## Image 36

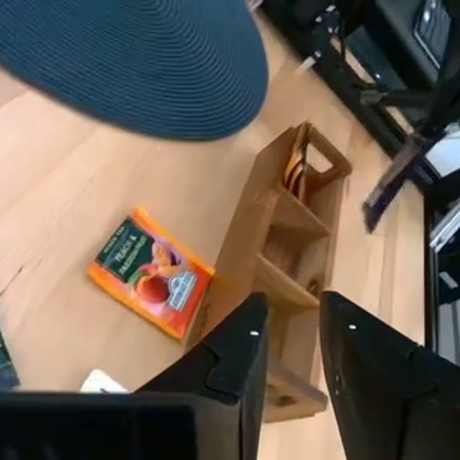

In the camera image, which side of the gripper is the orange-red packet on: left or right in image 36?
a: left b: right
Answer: a
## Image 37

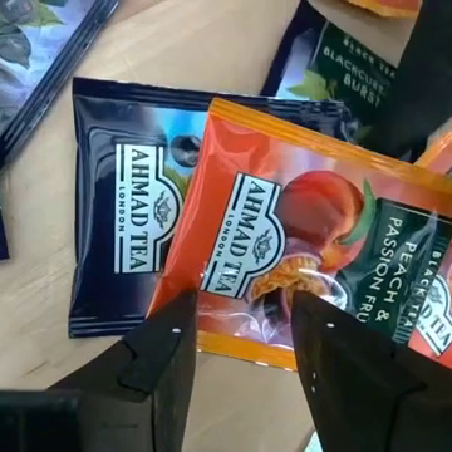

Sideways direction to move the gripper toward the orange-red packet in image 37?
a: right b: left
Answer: a
